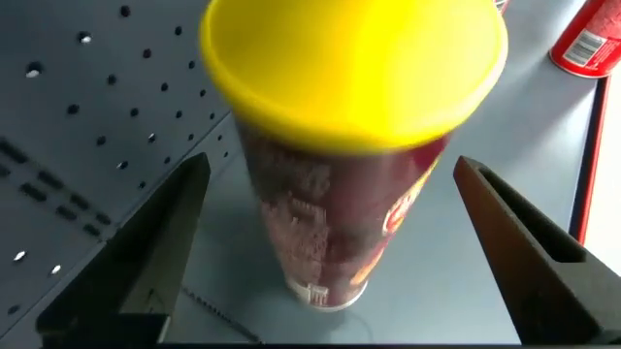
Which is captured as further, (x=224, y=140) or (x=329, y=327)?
(x=224, y=140)

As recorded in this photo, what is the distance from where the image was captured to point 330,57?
0.229ft

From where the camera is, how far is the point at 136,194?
0.23m

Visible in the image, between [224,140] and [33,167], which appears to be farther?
[224,140]

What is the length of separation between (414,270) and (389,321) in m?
0.04

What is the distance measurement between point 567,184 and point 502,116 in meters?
0.09

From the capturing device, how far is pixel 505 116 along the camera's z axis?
1.081 ft

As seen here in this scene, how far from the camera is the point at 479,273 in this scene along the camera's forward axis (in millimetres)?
243

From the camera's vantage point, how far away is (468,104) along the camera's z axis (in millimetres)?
67

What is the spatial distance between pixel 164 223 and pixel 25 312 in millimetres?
181

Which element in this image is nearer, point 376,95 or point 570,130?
point 376,95

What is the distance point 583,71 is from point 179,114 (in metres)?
0.42

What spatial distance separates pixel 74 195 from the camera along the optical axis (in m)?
0.19

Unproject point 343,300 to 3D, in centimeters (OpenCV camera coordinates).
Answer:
(2.2, 7.7, 20.6)

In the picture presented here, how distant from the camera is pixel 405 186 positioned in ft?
0.30

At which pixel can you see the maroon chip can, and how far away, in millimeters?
(339, 223), 102 millimeters

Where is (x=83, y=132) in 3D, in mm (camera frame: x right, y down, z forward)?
(-125, -27, 178)

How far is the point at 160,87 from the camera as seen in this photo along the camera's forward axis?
20.9 cm
